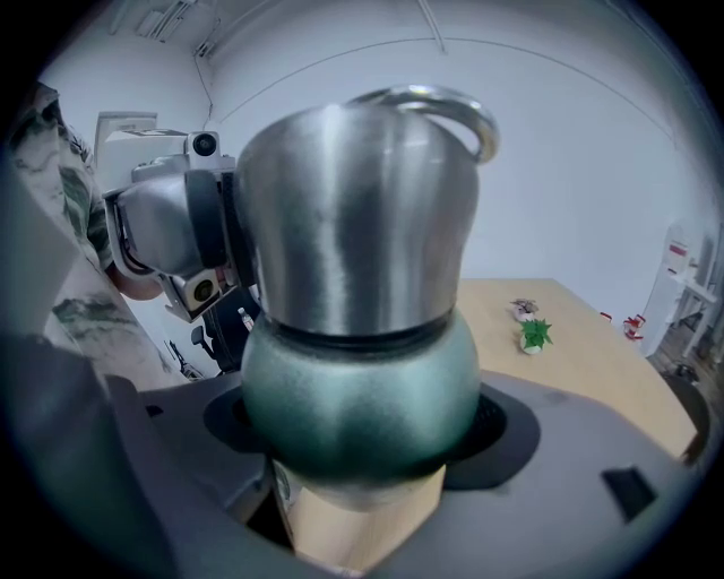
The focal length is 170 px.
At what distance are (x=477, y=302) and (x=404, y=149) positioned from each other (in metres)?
0.74

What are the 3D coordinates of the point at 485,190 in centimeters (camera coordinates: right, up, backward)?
(58.6, 46.6, -65.9)

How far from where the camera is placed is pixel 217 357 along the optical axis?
895mm

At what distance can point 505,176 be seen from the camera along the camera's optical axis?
0.60m

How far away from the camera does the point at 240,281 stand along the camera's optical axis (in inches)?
5.25

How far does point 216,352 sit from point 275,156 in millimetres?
1436

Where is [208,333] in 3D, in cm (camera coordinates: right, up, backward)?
(-123.3, -36.7, -105.6)

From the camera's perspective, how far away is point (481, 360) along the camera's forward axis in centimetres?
37.9

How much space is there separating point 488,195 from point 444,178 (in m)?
0.94

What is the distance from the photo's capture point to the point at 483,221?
28.28 inches

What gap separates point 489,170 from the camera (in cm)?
61.5

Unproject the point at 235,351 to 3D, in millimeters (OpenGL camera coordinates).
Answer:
(-881, -442, -972)

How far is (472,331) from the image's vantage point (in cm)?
48.1

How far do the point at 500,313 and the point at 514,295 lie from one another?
19.3cm

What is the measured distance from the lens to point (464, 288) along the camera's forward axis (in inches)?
29.12

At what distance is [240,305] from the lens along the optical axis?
48.58 inches
